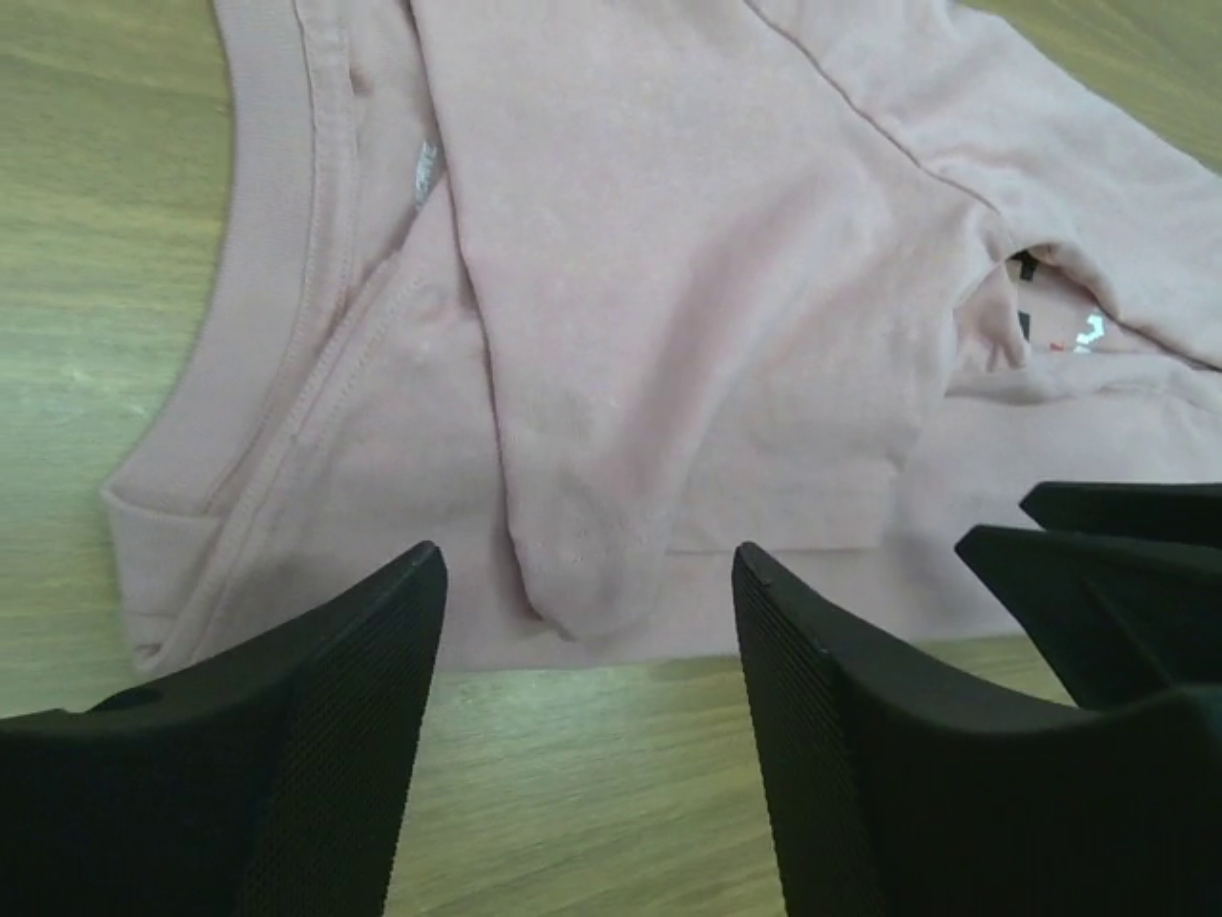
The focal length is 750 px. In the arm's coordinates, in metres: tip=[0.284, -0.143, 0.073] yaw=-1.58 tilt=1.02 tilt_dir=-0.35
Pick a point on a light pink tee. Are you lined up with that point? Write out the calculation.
Light pink tee: pixel (604, 295)
Where the gripper would land if it went straight down: (488, 549)
Error right in the image ≈ 0.033 m
Error up in the image ≈ 0.072 m
Image right, in the arm's axes = (cos(yaw), sin(yaw)) = (cos(-1.58), sin(-1.58)) = (-0.009, -1.000)
Image up, in the arm's axes = (-sin(yaw), cos(yaw)) = (1.000, -0.009)
Move = error right * image right + error up * image up = 0.033 * (-0.009, -1.000) + 0.072 * (1.000, -0.009) = (0.072, -0.034) m
New position = tip + move = (0.284, -0.143) + (0.072, -0.034) = (0.356, -0.177) m
Length of the move = sqrt(0.072^2 + (-0.034)^2) = 0.080 m
Lined up (within 0.02 m)? 0.080 >= 0.02, so no
